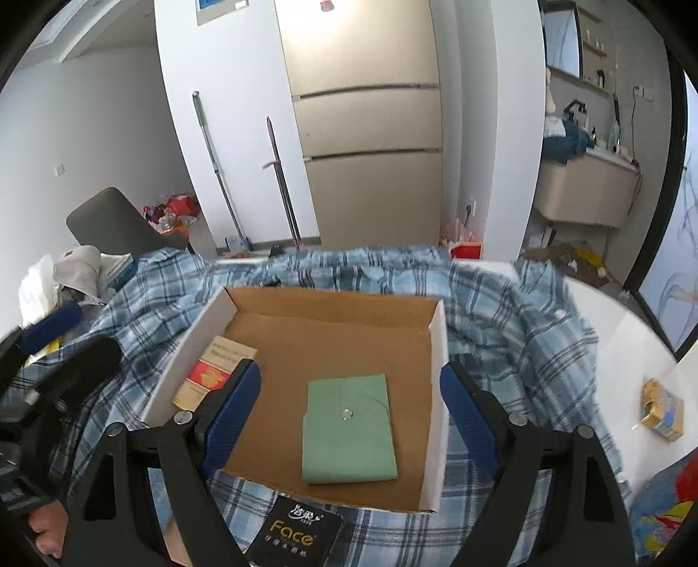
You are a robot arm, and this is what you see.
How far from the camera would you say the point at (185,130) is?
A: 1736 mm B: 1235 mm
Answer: B
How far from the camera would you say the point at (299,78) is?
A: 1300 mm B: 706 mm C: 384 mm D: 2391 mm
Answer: B
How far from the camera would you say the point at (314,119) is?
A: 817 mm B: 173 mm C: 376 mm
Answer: A
